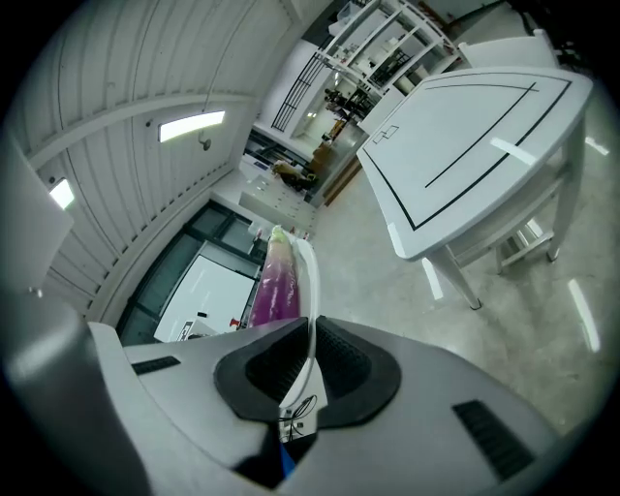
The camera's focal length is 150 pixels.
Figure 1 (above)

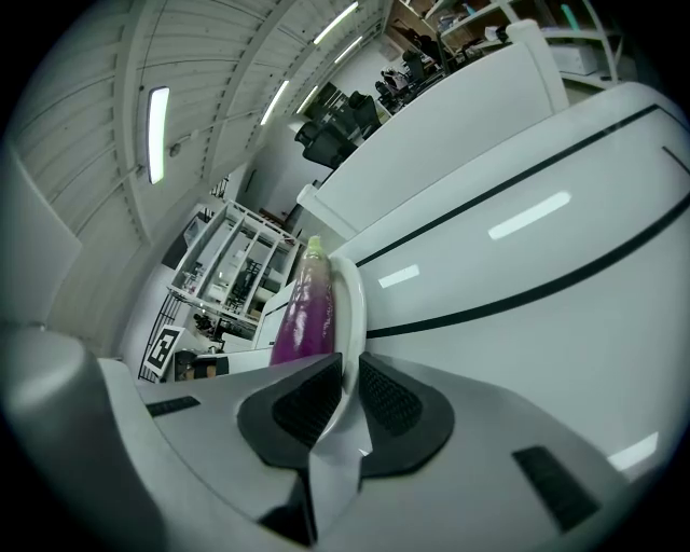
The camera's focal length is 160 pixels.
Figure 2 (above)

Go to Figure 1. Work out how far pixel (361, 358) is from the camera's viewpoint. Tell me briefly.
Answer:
I'd estimate 6.2 cm.
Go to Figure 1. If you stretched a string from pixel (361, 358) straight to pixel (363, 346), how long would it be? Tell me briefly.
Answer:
Looks like 0.7 cm.
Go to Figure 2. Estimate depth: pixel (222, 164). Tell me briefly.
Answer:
It's roughly 266.0 cm from the lens.
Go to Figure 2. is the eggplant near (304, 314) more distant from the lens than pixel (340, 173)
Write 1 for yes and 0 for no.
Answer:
0
